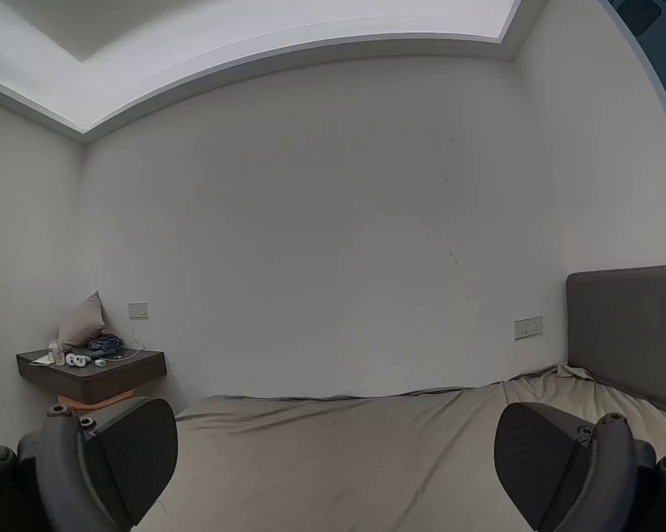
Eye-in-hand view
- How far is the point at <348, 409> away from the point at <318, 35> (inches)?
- 77.9 in
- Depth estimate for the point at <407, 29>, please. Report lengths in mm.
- 1203 mm
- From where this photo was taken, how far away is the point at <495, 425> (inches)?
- 32.3 in
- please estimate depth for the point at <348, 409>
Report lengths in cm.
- 117.3 cm
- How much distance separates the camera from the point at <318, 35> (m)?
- 1.285 m
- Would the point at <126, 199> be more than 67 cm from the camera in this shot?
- yes
